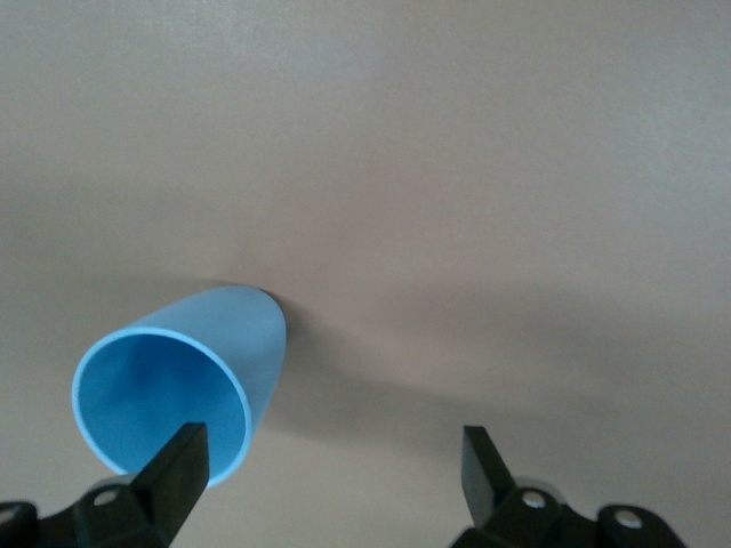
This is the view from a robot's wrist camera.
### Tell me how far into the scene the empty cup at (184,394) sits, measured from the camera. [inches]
9.5in

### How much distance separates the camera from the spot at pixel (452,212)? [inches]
10.1in

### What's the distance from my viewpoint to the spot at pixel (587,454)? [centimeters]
29.2cm

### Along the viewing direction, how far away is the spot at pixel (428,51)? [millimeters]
237mm

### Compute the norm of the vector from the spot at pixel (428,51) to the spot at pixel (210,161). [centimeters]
13.8cm

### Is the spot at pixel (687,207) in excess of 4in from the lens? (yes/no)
yes

